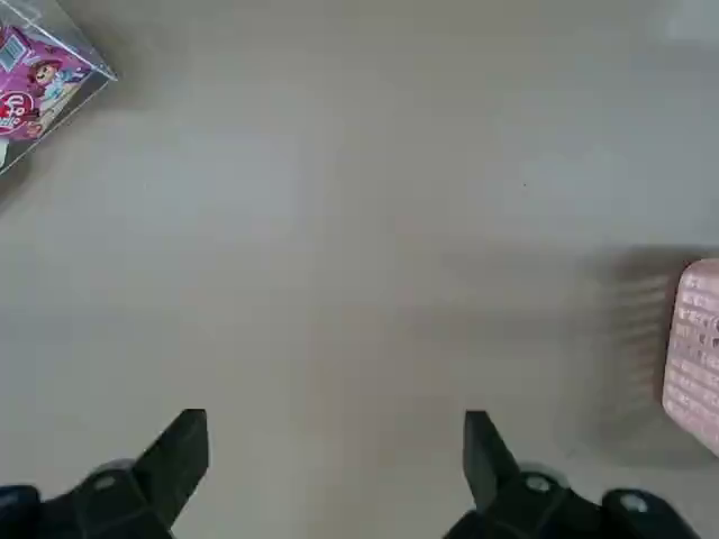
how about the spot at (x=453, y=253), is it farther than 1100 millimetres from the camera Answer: no
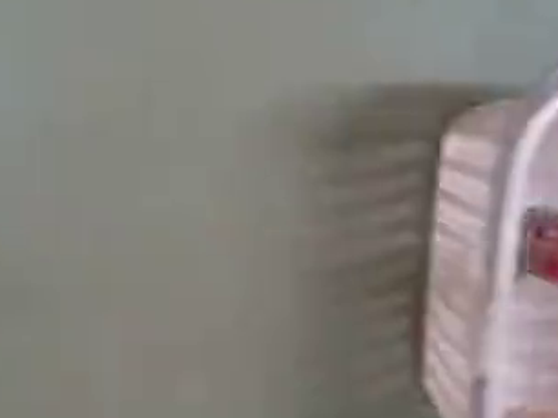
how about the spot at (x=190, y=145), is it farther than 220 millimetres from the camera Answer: yes
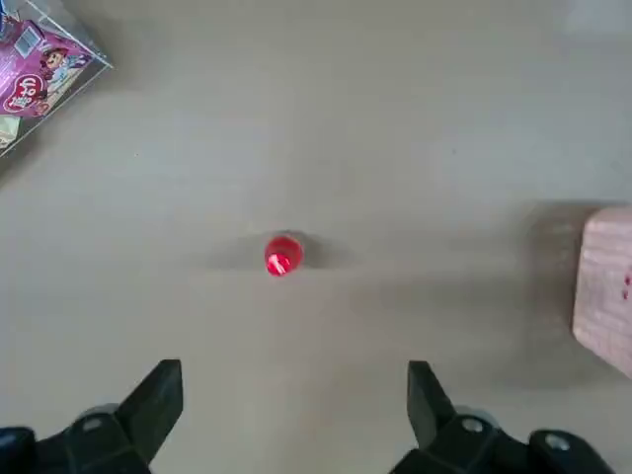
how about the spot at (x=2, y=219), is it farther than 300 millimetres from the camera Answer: yes
